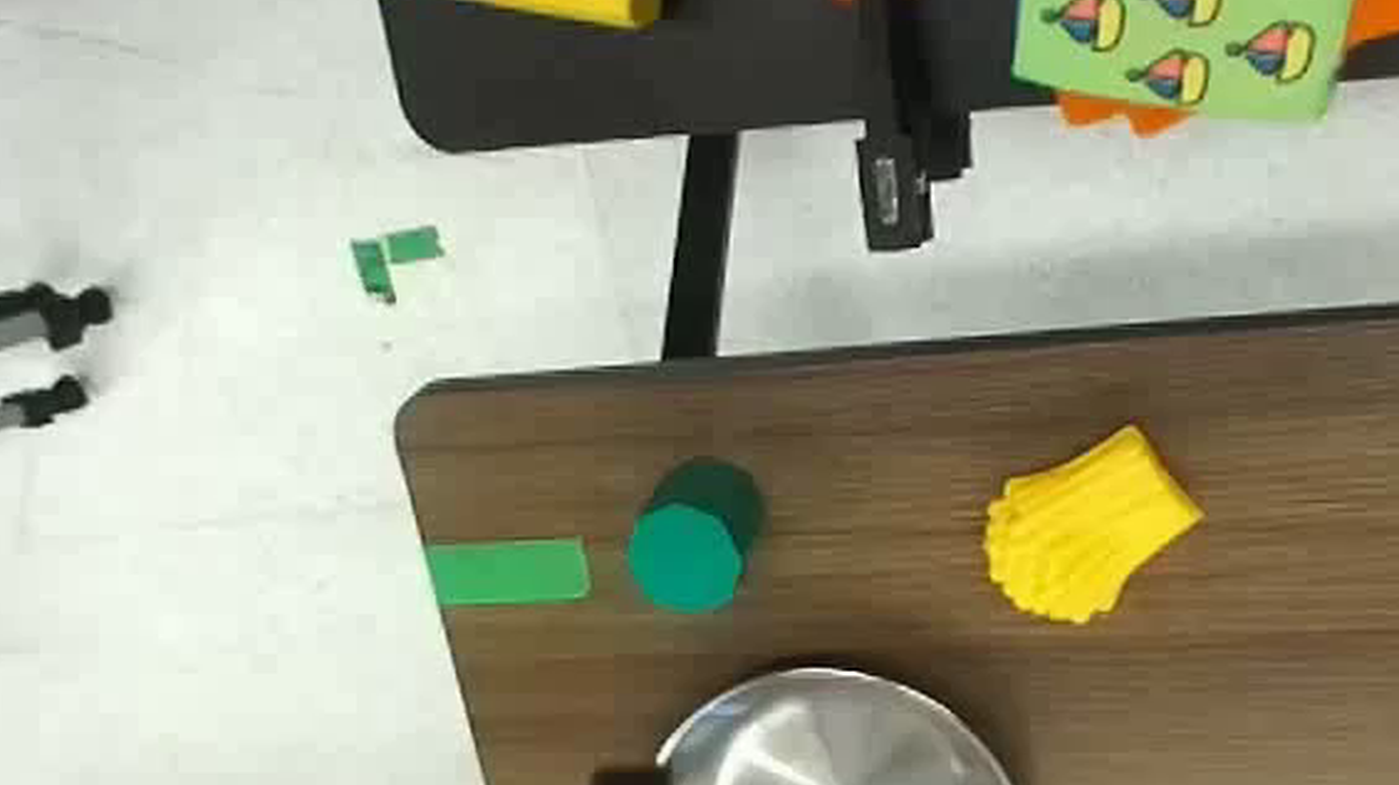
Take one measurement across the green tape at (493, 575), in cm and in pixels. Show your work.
True size ≈ 5.9 cm
Edge pixels: (432, 576), (588, 569)
Apparent size = √((588 − 432)² + (576 − 569)²) = 156 px
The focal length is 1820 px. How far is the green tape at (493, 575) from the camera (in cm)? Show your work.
Depth = focal length × true size / apparent size = 1820 × 5.9 / 156 = 68.8 cm
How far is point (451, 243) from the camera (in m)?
1.34
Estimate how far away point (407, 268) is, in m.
1.36
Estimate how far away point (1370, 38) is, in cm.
50.0
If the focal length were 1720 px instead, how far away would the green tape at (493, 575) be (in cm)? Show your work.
Depth = focal length × true size / apparent size = 1720 × 5.9 / 156 = 65.1 cm
